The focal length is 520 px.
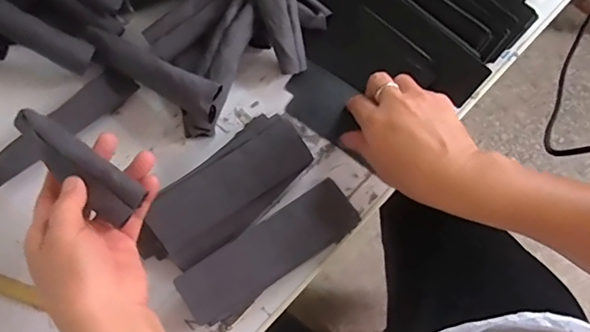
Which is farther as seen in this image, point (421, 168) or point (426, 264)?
point (426, 264)

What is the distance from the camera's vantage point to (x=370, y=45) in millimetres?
503

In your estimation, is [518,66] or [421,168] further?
[518,66]

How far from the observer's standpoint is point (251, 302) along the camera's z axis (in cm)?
45.4

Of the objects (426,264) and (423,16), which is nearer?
(423,16)

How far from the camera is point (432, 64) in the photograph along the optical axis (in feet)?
1.605

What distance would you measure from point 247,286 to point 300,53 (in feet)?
0.721

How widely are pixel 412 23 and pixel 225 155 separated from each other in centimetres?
21.5

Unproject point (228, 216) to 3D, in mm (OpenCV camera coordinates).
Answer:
(-59, 44, 462)

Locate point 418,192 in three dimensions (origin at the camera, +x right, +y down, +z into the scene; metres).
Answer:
(0.097, 0.021, 0.410)

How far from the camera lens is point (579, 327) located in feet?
1.544

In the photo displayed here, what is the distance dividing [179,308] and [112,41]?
0.249m

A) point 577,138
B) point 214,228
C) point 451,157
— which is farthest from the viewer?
point 577,138

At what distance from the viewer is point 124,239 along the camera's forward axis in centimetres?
40.7

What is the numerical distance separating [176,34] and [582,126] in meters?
1.224

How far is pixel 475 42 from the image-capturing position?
0.482m

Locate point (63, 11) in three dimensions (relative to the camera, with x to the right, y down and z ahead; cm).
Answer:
(-21.6, -14.5, 49.2)

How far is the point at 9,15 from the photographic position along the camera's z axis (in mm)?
465

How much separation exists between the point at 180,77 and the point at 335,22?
0.529 ft

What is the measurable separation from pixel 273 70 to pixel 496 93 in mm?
1009

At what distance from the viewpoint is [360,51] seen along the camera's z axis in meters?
0.506

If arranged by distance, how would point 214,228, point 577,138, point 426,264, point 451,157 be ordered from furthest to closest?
point 577,138 > point 426,264 > point 214,228 > point 451,157

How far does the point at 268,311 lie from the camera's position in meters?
0.455
